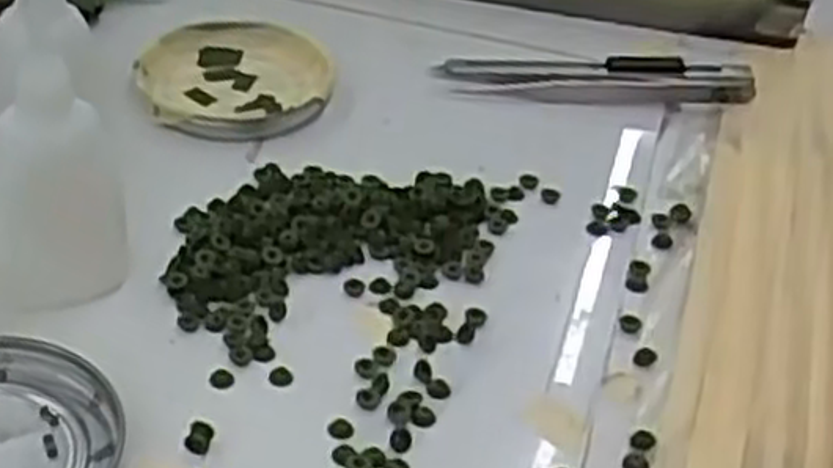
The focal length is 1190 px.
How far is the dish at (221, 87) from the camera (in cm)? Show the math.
Edge pixels: (133, 77), (334, 77)
True size ≈ 8.3 cm
Apparent size = 334 − 133 = 201 px
Depth = focal length × true size ÷ apparent size = 1190 × 8.3 ÷ 201 = 49.1 cm
